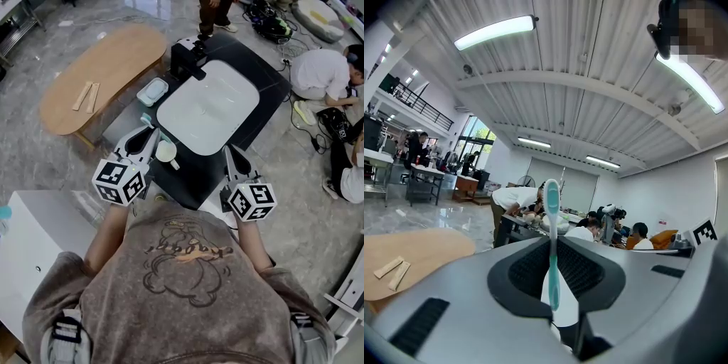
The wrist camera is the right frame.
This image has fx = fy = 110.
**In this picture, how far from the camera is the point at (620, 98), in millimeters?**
Approximately 1139mm.

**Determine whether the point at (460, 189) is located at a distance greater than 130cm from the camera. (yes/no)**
Yes

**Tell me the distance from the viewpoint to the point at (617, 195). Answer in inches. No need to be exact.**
It's 167in away.

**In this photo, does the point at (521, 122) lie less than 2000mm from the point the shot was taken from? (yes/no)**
No

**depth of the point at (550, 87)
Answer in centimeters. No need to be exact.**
The point at (550, 87) sits about 158cm away.

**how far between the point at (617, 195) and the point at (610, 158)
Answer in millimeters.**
It's about 1901mm.

